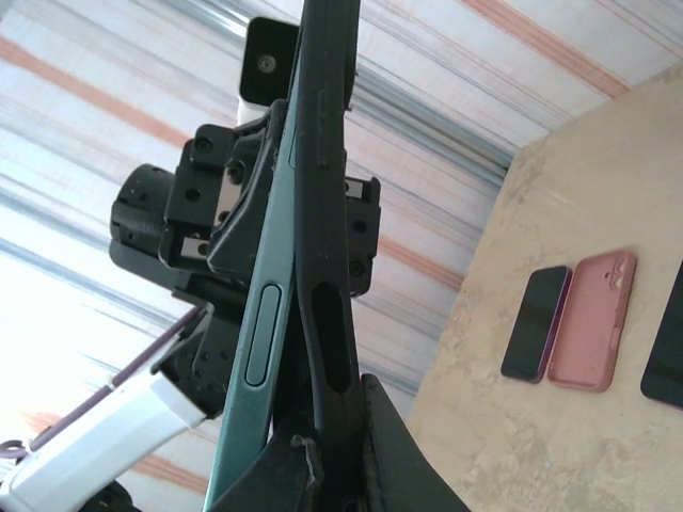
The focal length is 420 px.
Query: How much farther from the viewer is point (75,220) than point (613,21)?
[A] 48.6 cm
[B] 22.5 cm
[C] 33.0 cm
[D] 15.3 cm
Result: B
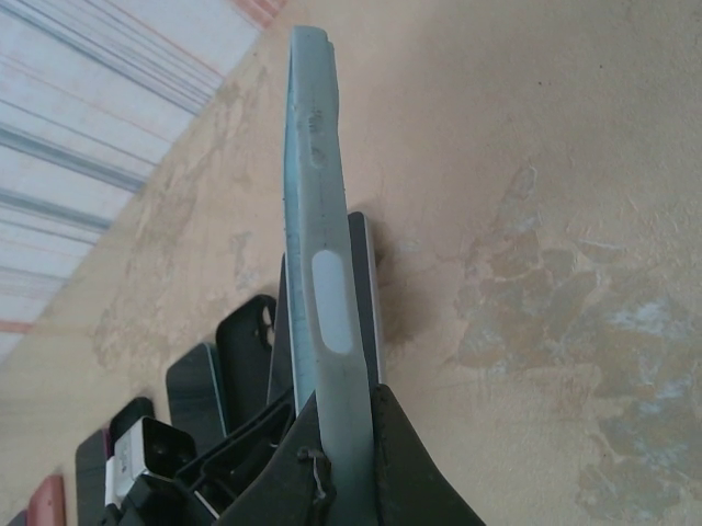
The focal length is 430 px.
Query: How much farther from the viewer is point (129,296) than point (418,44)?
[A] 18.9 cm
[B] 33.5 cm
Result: A
